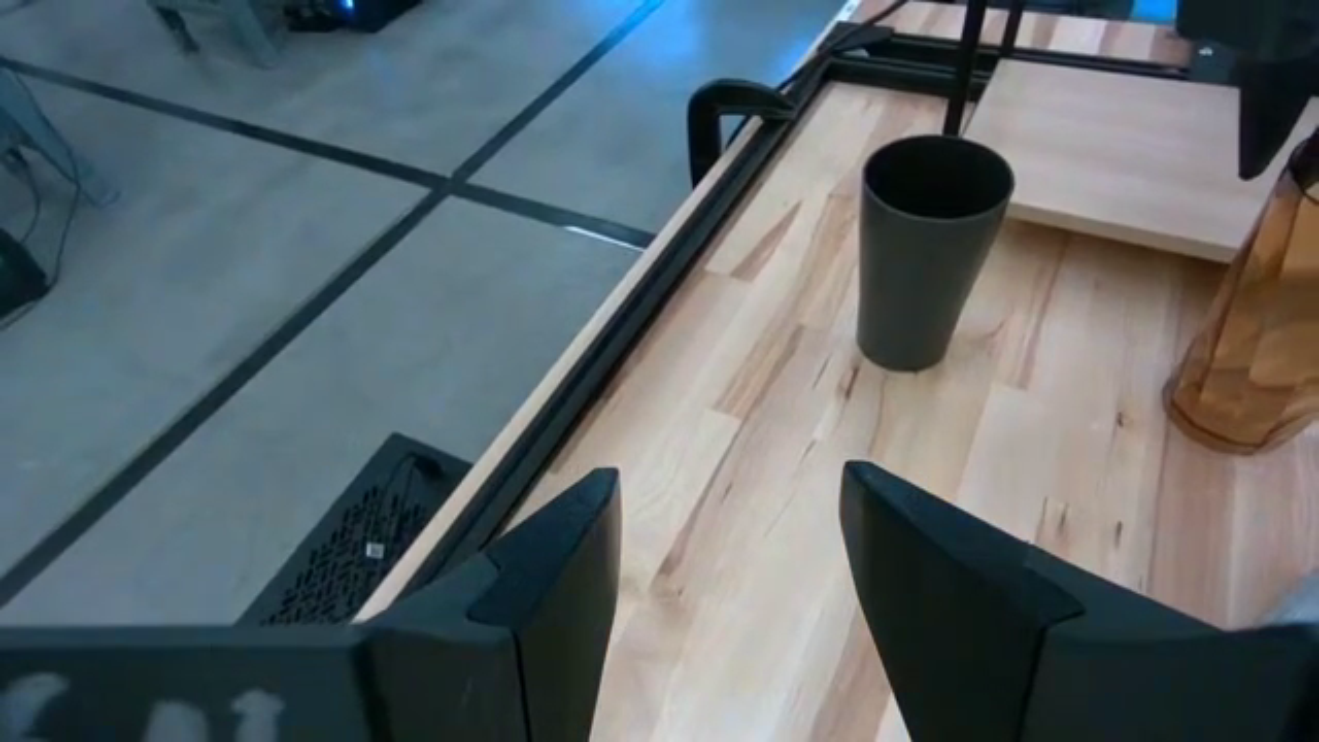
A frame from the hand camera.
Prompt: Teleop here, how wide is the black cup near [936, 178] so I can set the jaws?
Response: Best guess: 6.5 centimeters.

